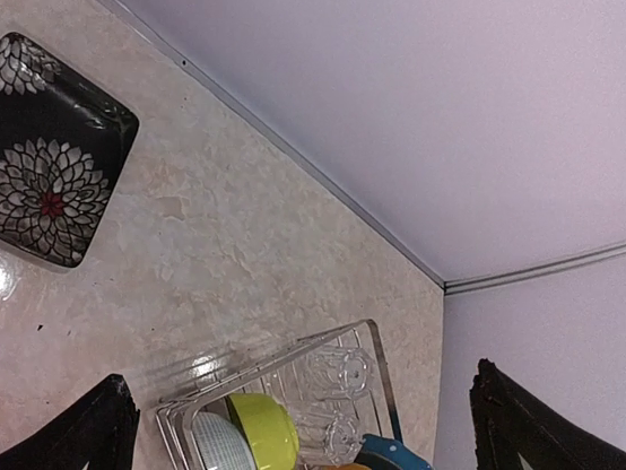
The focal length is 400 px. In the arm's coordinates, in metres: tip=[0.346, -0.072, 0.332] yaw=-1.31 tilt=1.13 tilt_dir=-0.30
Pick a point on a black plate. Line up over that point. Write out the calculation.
Black plate: pixel (32, 142)
Spot straight below the gripper: (35, 355)
Gap right in the image ~ -0.044 m
Gap up in the image ~ 0.199 m
Image right, in the arm's axes = (cos(yaw), sin(yaw)) = (cos(-1.31), sin(-1.31)) = (0.258, -0.966)
Image up, in the arm's axes = (-sin(yaw), cos(yaw)) = (0.966, 0.258)
Move = gap right * image right + gap up * image up = -0.044 * (0.258, -0.966) + 0.199 * (0.966, 0.258) = (0.181, 0.094) m
Goal = tip + move = (0.346, -0.072) + (0.181, 0.094) = (0.527, 0.022) m
Distance to move = sqrt(0.181**2 + 0.094**2) = 0.204 m
Lined up already (within 0.02 m)? 0.204 >= 0.02, so no
